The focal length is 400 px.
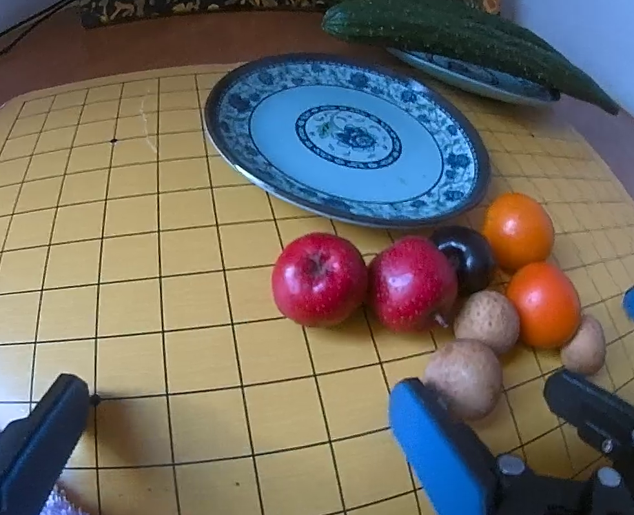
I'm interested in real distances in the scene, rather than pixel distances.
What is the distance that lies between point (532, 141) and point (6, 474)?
32.8 cm

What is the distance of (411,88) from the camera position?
0.232 meters

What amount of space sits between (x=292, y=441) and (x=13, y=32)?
456 mm

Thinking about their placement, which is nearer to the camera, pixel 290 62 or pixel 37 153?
pixel 37 153

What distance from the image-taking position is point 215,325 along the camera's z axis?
0.420 ft

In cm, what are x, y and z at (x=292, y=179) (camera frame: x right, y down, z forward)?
(-1.0, -3.4, 17.0)

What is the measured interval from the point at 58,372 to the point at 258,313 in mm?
72

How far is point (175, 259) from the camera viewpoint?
14.1 centimetres

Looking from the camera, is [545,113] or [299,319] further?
[545,113]

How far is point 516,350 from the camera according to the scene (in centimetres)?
14.4

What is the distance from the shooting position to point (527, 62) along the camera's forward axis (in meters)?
0.241

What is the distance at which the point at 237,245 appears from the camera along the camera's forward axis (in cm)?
15.0

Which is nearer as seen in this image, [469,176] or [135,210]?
[135,210]

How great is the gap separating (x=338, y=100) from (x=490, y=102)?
141 millimetres

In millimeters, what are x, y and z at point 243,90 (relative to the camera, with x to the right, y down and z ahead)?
(-38, -93, 203)

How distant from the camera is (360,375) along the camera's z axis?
0.127 meters

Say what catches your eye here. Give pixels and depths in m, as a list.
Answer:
- yellow grid board (150, 281): 0.133 m
- dark plum (465, 256): 0.137 m
- empty blue-patterned plate (350, 139): 0.198 m

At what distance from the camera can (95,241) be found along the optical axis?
0.139 metres
